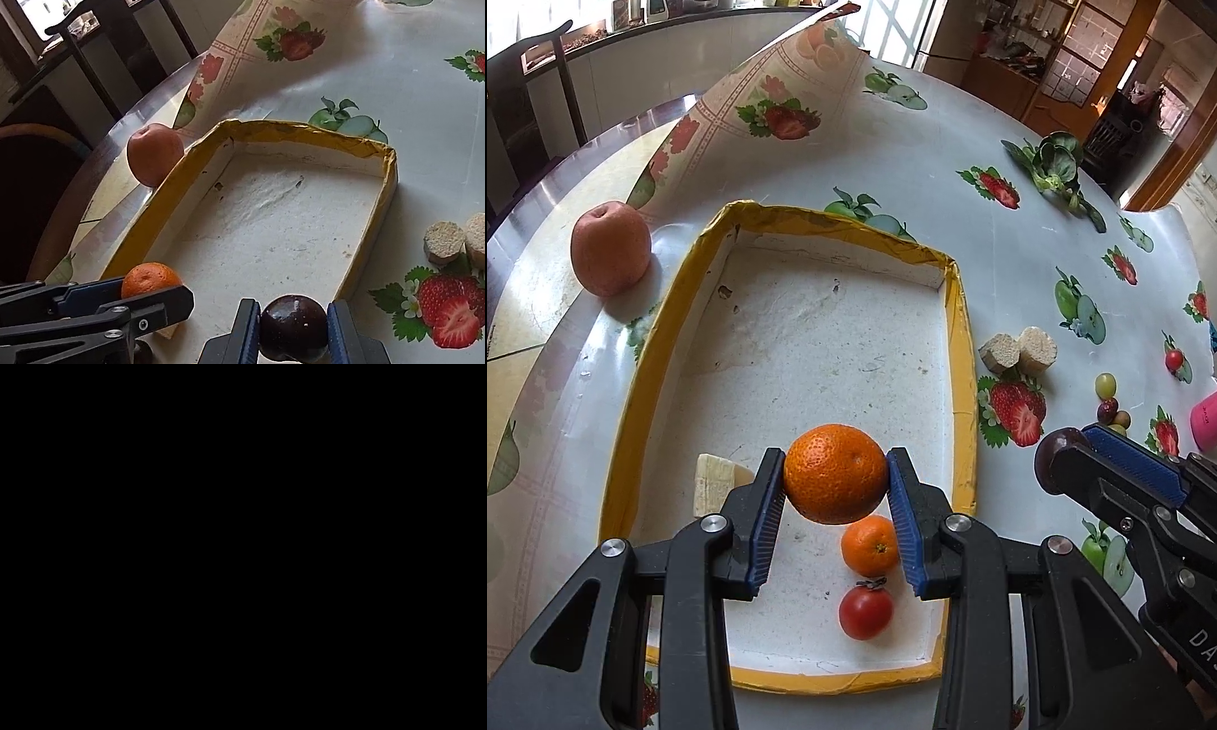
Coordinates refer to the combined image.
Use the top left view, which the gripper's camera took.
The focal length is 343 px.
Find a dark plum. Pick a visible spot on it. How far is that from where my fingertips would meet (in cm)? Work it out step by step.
Where the fingertips would meet: pixel (293, 315), depth ≈ 12.9 cm
Dark plum: pixel (293, 328), depth ≈ 11.5 cm
Ahead = object depth − fingertip depth = 11.5 − 12.9 = -1.4 cm
Right of the fingertips ≈ 0.0 cm
Down from the fingertips ≈ 0.1 cm
Distance = √(ahead² + right² + down²) = √((-1.4)² + 0.0² + 0.1²) = 1.4 cm
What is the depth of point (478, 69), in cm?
30.4
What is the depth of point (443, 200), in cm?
26.5
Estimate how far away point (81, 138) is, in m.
1.124
